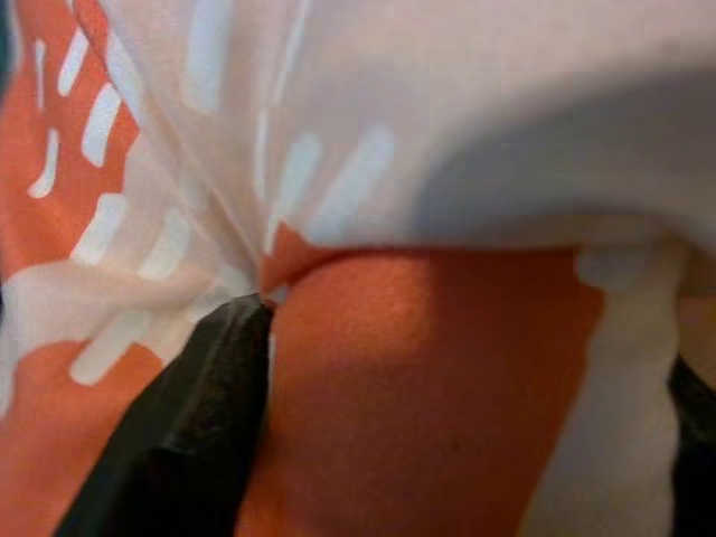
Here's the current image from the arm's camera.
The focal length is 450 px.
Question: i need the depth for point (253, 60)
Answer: 77 mm

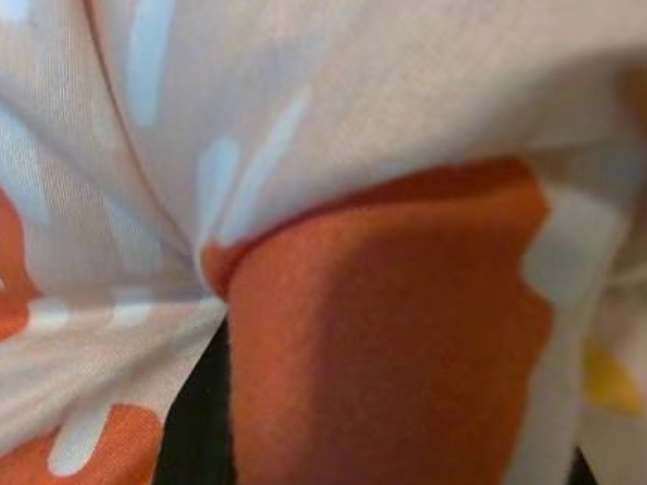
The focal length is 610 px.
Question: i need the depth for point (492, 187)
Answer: 62 mm

